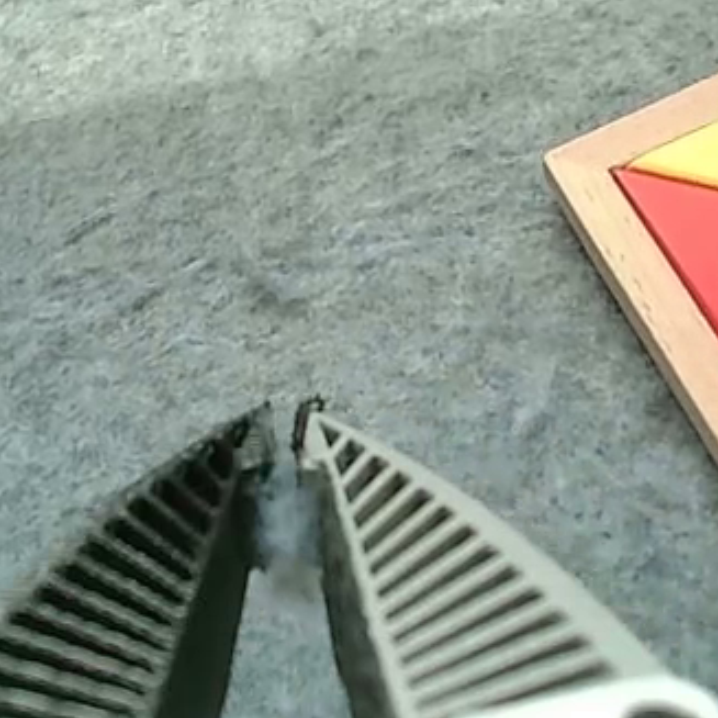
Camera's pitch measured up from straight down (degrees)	28°
